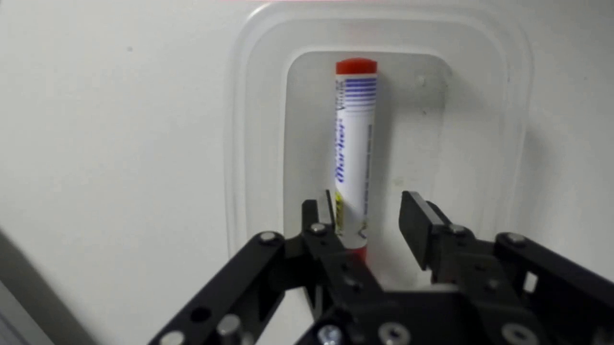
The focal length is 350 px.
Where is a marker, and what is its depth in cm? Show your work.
Position in the image: (357, 70)
Endpoints: (335, 158), (370, 158)
Apparent span = 370 - 335 = 35 px
Physical span ≈ 1.7 cm
Depth = focal length × physical span / apparent span = 350 × 1.7 / 35 = 17.0 cm
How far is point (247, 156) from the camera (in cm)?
20.8
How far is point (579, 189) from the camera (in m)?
0.191
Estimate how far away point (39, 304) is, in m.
0.264
